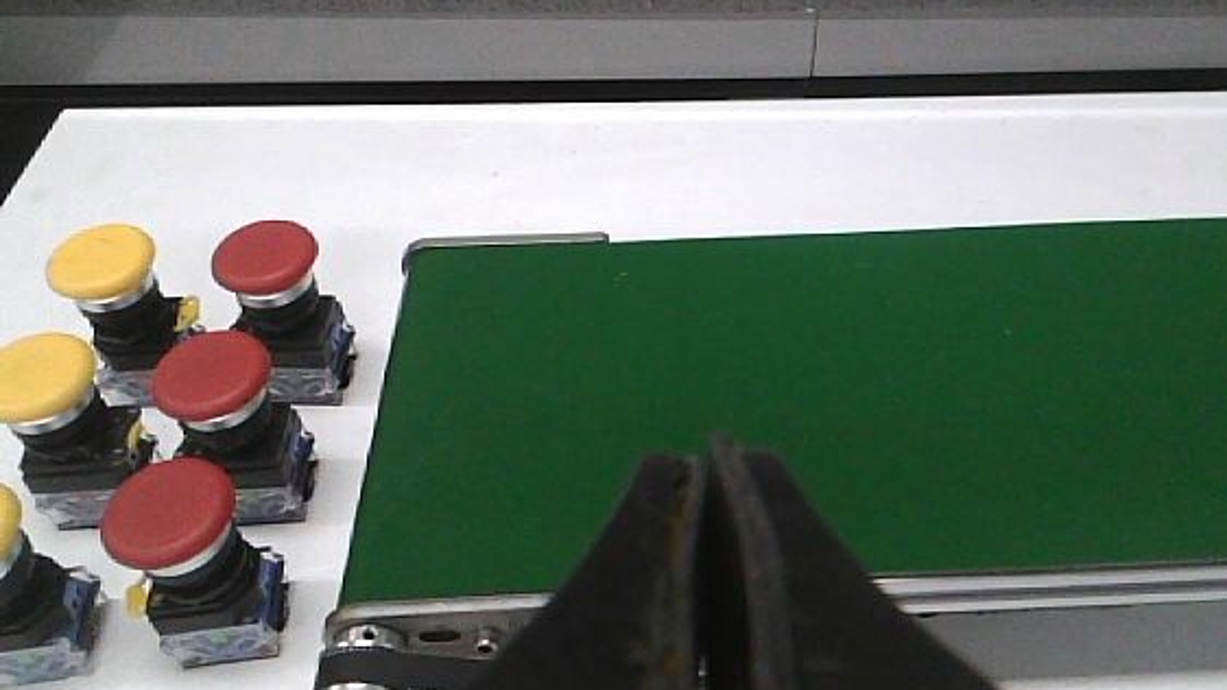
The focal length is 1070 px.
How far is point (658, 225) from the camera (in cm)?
52.7
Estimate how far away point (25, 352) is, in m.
0.370
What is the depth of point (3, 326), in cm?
48.0
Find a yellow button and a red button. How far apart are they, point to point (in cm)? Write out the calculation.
Yellow button: at (103, 260), depth: about 40.3 cm
Red button: at (265, 258), depth: about 40.4 cm
Offset across the image: about 5.9 cm
Depth offset = 40.4 - 40.3 = 0.1 cm
Total distance = sqrt(offset across the image^2 + depth offset^2) = sqrt(5.9^2 + 0.1^2) = 5.9 cm
